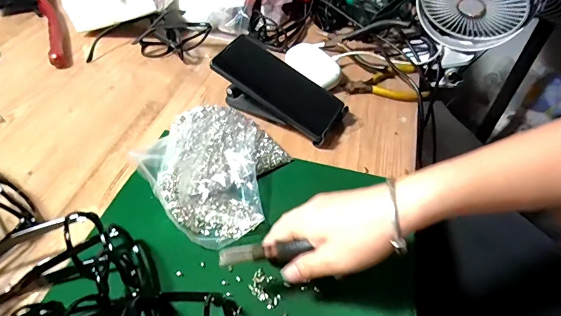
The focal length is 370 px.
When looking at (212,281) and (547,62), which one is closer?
(212,281)

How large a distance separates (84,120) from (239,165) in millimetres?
235

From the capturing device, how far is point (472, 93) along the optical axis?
4.438ft

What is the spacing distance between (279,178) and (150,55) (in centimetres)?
32.3

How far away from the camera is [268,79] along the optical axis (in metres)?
0.464

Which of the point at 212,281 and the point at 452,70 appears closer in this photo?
the point at 212,281

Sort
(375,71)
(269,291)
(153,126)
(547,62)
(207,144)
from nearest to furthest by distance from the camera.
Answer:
(269,291) → (207,144) → (153,126) → (375,71) → (547,62)

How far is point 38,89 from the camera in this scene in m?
0.527

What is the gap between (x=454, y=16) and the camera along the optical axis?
567mm

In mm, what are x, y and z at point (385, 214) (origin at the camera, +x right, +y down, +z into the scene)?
(72, 39, 257)

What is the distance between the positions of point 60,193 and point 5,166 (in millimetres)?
87

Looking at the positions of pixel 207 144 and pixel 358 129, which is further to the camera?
pixel 358 129

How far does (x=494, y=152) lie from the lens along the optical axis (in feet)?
0.826

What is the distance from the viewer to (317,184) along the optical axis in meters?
0.418

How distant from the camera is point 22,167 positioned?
43.0 cm

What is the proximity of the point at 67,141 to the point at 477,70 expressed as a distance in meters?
1.303

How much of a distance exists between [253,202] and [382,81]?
0.966ft

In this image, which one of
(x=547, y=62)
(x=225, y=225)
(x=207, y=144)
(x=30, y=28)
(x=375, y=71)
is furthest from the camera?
(x=547, y=62)

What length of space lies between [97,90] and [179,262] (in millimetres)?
311

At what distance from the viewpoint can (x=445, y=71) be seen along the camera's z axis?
58.6cm

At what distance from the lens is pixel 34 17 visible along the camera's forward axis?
0.656 metres

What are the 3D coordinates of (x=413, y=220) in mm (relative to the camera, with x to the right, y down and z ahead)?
(90, 42, 251)

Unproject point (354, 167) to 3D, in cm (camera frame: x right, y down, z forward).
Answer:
(8.6, 1.1, 43.6)
